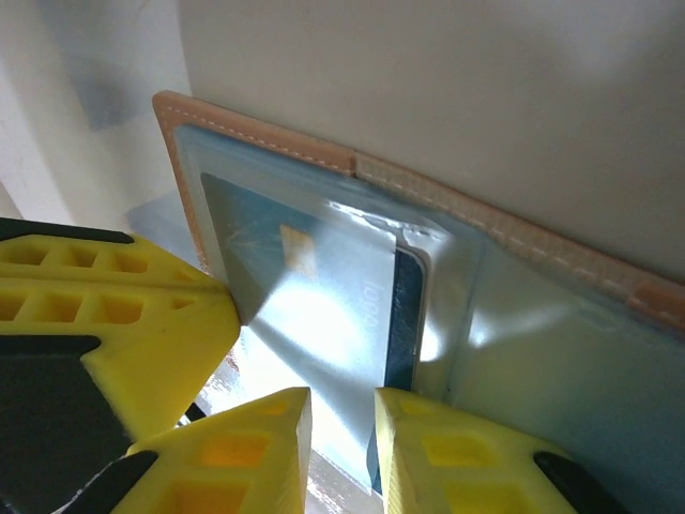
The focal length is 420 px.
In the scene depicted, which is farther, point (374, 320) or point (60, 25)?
point (60, 25)

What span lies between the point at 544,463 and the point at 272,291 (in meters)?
0.068

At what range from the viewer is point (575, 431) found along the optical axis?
0.208ft

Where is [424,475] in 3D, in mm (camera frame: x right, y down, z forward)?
(12, 30, 58)

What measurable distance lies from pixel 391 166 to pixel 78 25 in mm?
116

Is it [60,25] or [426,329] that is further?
[60,25]

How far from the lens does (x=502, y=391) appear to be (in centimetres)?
7.0

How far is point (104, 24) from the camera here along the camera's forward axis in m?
0.111

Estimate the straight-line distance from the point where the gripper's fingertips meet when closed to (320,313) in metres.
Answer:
0.022

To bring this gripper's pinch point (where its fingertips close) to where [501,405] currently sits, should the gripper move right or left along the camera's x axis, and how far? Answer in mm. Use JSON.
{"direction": "right", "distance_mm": 26}

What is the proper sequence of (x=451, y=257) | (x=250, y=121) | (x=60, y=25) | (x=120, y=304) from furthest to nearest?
(x=60, y=25) > (x=120, y=304) > (x=250, y=121) > (x=451, y=257)

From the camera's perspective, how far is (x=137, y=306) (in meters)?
0.107

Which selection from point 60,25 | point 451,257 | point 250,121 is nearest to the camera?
point 451,257

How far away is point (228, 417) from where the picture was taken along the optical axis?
7.5cm

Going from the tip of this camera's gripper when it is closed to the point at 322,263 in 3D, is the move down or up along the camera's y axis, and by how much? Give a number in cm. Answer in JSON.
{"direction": "up", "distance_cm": 3.2}

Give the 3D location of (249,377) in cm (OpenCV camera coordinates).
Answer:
(-3.3, 4.4, 15.3)

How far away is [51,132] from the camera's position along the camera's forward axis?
20.7 cm

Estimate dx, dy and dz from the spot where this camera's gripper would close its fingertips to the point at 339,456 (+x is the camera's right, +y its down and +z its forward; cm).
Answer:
(-0.2, 3.0, 4.0)

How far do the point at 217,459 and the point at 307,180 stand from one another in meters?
0.052

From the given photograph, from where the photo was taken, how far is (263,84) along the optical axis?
0.078 m

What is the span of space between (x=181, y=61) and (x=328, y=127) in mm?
46

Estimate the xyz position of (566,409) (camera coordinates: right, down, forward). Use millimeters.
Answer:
(34, 23, 63)

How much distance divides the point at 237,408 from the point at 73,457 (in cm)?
5.0

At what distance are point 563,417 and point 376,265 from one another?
0.038 metres

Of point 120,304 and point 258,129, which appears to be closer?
point 258,129

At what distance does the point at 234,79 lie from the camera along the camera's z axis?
84mm

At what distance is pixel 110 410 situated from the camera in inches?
3.70
